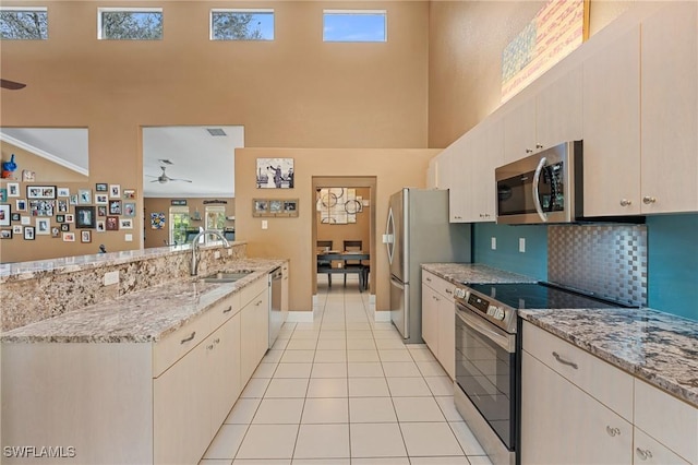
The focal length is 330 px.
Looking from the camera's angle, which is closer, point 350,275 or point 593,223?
point 593,223

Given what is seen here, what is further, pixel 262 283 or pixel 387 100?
pixel 387 100

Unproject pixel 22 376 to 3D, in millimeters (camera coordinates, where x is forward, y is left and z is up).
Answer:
(1243, 1241, -545)

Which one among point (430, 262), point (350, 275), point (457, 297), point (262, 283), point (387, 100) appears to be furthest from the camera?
point (350, 275)

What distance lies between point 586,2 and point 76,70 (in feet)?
23.1

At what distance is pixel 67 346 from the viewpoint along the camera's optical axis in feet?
4.14

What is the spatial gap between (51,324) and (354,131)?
4.97 m

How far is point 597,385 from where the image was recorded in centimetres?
115

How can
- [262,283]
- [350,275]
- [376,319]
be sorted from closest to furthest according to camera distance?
[262,283]
[376,319]
[350,275]

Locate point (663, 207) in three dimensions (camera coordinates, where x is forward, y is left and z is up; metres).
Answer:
(1.23, -1.18, 0.09)

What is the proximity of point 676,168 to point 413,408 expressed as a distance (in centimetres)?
206

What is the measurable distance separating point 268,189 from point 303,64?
2.42 meters

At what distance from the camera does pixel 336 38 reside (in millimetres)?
5637

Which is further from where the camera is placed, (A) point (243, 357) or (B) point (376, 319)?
(B) point (376, 319)

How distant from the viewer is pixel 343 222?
8.74 metres

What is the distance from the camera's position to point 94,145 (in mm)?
5395

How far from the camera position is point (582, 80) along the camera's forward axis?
1.63 meters

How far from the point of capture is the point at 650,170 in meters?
1.27

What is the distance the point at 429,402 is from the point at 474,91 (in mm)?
3286

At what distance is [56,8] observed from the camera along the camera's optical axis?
5.45 m

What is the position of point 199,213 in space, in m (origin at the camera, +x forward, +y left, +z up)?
(13.59, 6.23, 0.79)

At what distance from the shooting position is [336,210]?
28.7ft

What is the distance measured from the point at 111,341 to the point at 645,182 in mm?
2190
